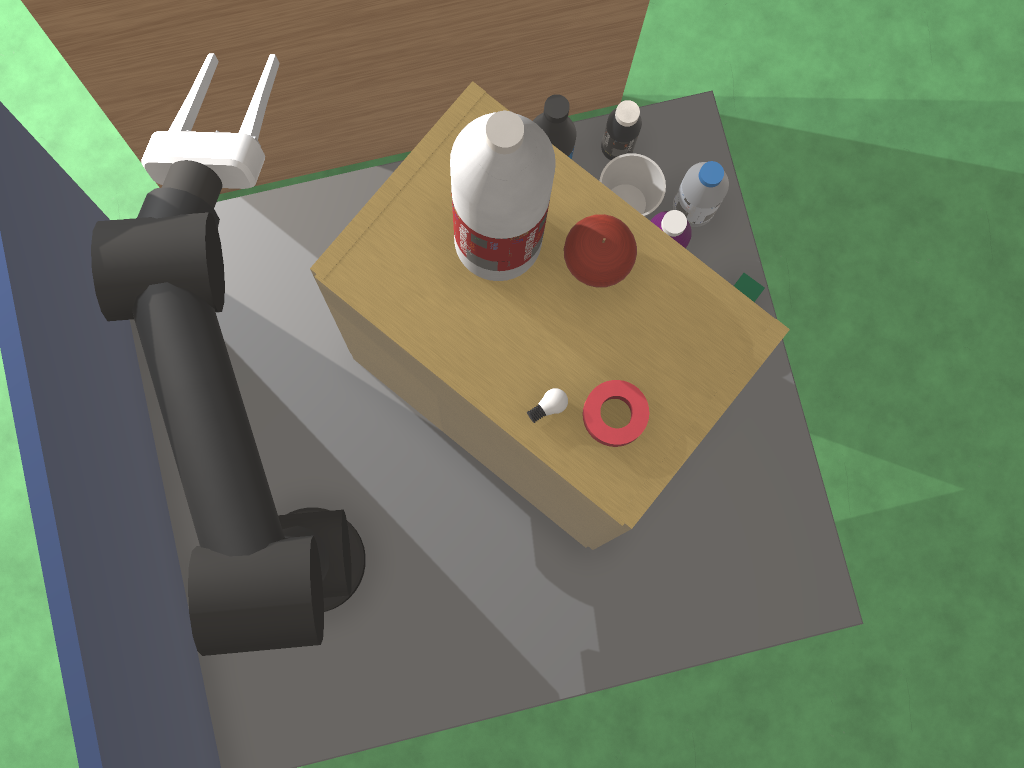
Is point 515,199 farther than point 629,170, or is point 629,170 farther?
point 629,170

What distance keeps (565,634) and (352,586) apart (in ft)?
0.91

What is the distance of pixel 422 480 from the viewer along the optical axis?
1.76 m

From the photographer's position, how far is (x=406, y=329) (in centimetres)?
134.0

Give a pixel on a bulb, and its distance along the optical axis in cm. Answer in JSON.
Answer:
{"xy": [549, 404], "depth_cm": 130.9}

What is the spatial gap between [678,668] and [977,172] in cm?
132.7

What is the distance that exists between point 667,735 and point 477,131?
61.48 inches

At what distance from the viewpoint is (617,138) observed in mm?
1753

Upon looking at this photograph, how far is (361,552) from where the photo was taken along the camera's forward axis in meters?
1.71

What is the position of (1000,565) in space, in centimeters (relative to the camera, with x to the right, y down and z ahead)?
(88.4, 32.9, 245.4)

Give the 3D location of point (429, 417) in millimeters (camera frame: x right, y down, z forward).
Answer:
(-105, 43, 1734)

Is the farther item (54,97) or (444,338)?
(54,97)

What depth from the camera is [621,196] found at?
1825 millimetres

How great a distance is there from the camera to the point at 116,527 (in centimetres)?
145.4

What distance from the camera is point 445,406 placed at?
1504mm

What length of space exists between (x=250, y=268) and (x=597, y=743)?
43.20 inches

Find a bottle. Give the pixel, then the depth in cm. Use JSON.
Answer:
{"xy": [701, 192], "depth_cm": 171.4}

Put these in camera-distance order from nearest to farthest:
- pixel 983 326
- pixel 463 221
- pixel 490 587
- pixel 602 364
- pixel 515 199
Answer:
1. pixel 515 199
2. pixel 463 221
3. pixel 602 364
4. pixel 490 587
5. pixel 983 326

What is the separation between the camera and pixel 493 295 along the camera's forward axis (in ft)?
4.42
